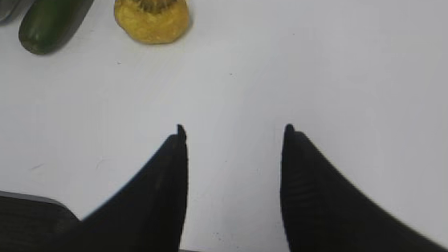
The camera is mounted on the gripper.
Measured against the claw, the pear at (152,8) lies left.
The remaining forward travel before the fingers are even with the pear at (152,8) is 10.6 inches.
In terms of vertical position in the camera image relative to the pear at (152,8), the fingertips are further down.
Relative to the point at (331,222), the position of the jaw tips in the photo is higher.
